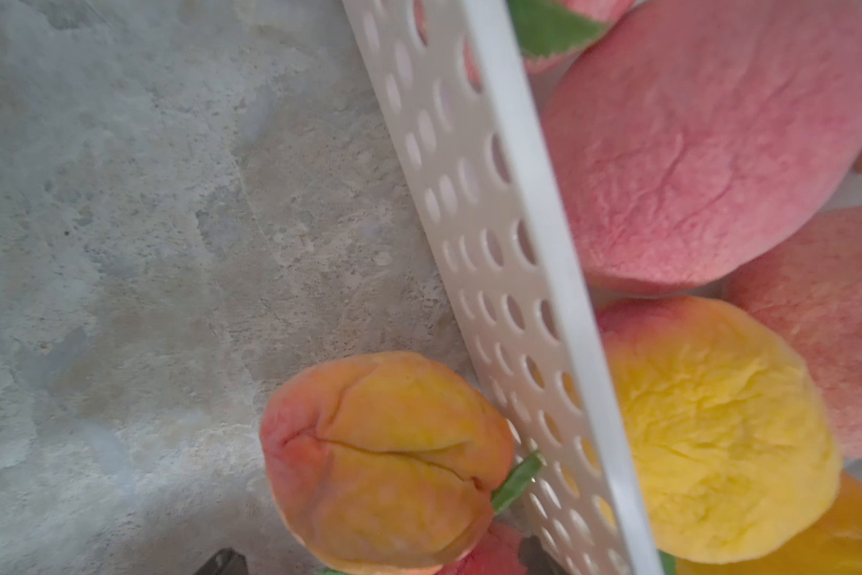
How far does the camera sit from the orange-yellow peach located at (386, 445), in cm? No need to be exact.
approximately 9 cm

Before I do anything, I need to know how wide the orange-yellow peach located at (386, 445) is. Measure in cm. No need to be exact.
approximately 6 cm

